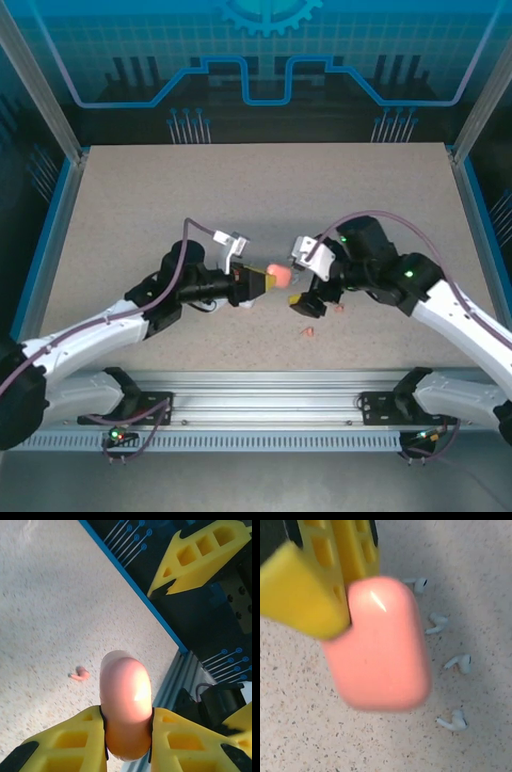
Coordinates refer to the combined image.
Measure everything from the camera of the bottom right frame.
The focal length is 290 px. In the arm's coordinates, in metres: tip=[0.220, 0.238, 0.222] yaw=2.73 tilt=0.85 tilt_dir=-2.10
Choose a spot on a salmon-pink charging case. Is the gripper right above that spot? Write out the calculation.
Salmon-pink charging case: pixel (378, 646)
Spot straight below the gripper: (354, 747)
Error right in the image ~ -0.001 m
Error up in the image ~ 0.035 m
Image right, in the arm's axes = (cos(yaw), sin(yaw)) = (cos(2.73), sin(2.73)) = (-0.916, 0.400)
Image up, in the arm's axes = (-sin(yaw), cos(yaw)) = (-0.400, -0.916)
Move = error right * image right + error up * image up = -0.001 * (-0.916, 0.400) + 0.035 * (-0.400, -0.916) = (-0.013, -0.032) m
Target = tip + move = (0.220, 0.238) + (-0.013, -0.032) = (0.207, 0.206) m
Distance to move = sqrt((-0.013)**2 + (-0.032)**2) = 0.035 m
Lined up (within 0.02 m)? 0.035 >= 0.02, so no
